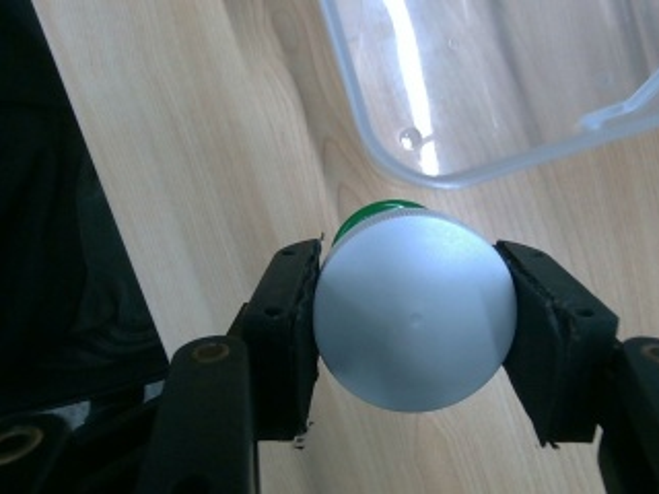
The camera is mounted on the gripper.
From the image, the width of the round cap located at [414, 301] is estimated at 0.039 m.
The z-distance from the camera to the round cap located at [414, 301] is 0.084 m.
